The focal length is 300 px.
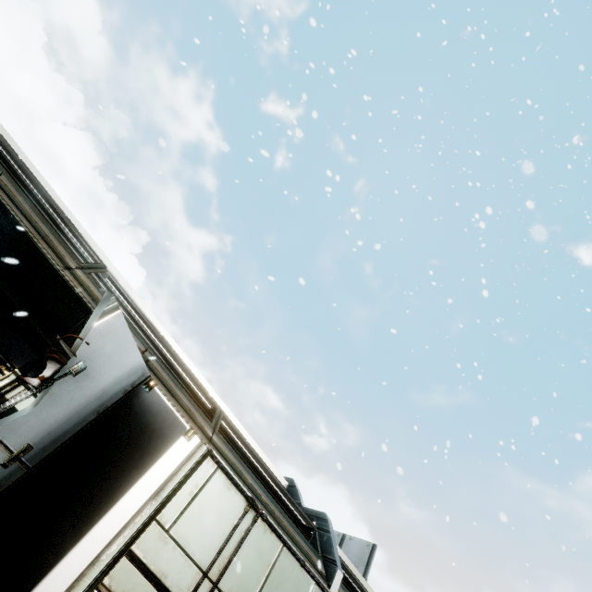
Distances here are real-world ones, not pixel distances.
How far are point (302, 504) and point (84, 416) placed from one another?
20.4 ft

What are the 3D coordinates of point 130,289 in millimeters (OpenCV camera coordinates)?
(-4269, -155, 7652)

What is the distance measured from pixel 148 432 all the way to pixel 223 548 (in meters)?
2.01

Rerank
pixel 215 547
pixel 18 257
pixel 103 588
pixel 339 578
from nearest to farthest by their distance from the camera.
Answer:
1. pixel 103 588
2. pixel 215 547
3. pixel 339 578
4. pixel 18 257

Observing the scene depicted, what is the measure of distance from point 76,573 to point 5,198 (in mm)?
5026

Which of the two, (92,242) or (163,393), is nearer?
(163,393)

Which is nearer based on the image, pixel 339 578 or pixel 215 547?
pixel 215 547

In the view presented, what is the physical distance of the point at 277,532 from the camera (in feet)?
16.0

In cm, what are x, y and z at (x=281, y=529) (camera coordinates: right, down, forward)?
(-26, 420, 533)

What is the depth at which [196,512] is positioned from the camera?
4.25 m

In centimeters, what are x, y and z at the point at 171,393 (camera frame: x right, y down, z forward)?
(-208, 163, 496)

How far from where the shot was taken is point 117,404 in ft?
13.8

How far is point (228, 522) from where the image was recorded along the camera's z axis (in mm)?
4473

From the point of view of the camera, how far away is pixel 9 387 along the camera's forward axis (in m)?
9.45

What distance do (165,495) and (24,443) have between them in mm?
1901

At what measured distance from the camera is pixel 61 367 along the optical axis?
3.56m

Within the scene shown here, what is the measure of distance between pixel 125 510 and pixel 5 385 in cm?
892

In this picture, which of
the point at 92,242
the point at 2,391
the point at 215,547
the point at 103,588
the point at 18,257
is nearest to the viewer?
the point at 103,588

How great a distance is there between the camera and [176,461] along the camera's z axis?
4430 mm

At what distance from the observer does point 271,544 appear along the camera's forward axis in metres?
4.75

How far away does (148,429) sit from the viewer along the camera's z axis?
434 cm

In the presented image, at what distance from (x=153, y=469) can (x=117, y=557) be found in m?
0.97

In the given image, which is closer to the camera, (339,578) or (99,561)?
(99,561)
